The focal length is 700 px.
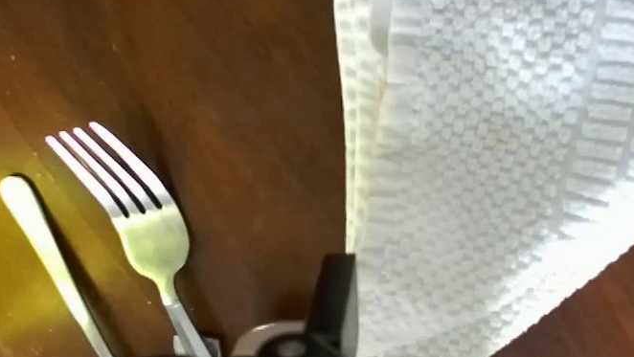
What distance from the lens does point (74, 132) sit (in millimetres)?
272

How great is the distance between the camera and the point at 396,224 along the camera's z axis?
21.0cm

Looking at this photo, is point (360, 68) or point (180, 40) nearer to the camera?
point (360, 68)

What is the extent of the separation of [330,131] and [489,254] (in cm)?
7.2

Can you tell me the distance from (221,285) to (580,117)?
5.97 inches

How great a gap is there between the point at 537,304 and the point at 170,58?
5.85 inches

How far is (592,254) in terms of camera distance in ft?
0.65

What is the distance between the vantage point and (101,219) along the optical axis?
11.09 inches

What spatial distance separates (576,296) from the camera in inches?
9.34

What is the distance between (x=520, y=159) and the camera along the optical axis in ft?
0.65

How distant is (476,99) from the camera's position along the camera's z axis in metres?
0.20

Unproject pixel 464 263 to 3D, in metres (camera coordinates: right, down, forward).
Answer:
(0.044, 0.026, 0.207)

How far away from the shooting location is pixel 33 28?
264 millimetres

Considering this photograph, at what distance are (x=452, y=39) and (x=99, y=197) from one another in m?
0.15

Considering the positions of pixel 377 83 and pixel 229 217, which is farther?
pixel 229 217

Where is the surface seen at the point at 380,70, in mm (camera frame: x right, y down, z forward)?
(20, -33, 214)

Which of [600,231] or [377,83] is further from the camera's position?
[377,83]

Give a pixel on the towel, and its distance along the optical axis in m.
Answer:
(509, 79), 0.195 m

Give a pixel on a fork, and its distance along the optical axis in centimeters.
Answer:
(154, 233), 27.3 centimeters
